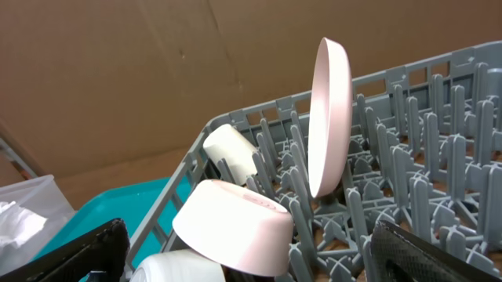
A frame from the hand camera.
> What lateral offset do the fingertips have to make up to be aligned with the pink plate at x=332, y=83? Roughly is fine. Tell me briefly.
7 centimeters right, approximately.
> how far in front of the tool tip is the pink plate at x=332, y=83, along the approach
Roughly is fine. Tell me briefly.
15 centimeters from the fingertips.
